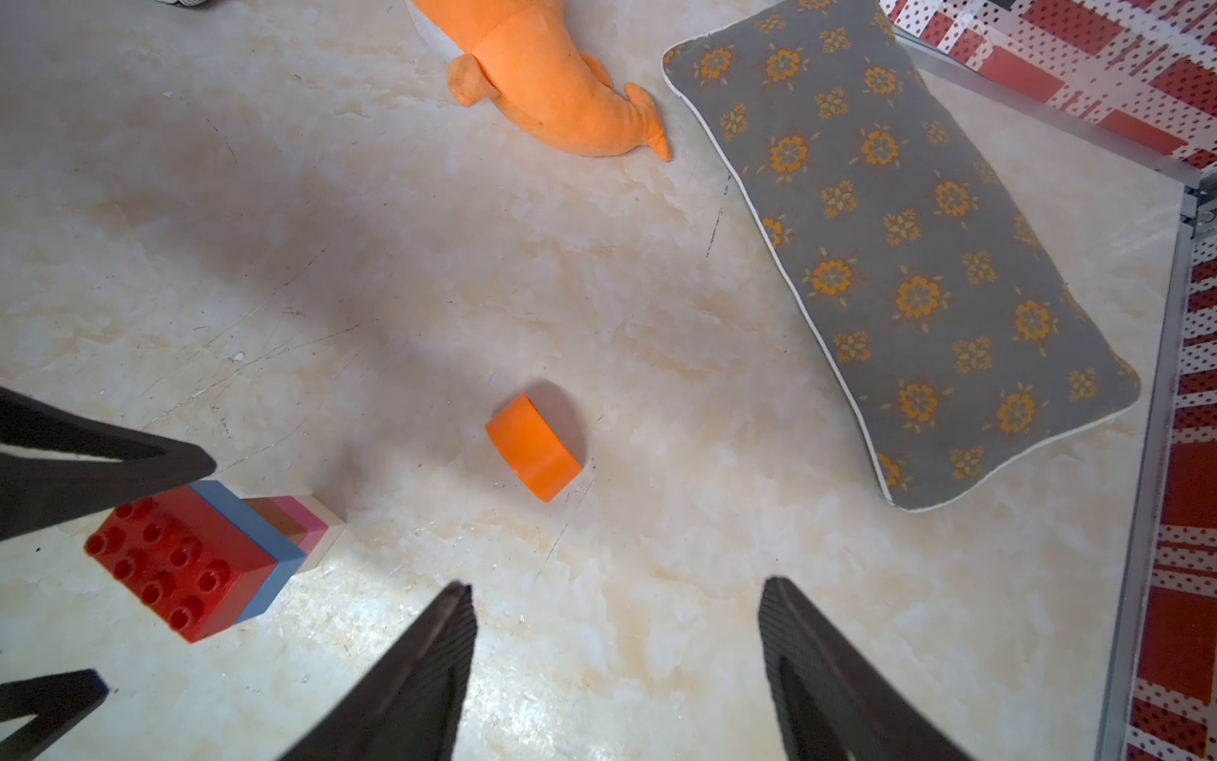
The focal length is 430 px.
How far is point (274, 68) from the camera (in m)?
0.351
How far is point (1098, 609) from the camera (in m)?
0.285
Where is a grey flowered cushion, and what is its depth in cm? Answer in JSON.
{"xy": [973, 363], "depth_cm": 26.2}
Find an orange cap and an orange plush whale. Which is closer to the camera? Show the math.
Orange cap: pixel (530, 448), depth ≈ 25.7 cm
Orange plush whale: pixel (521, 65), depth ≈ 29.2 cm
Depths: 25.7 < 29.2
Closer: orange cap
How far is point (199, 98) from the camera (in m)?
0.342
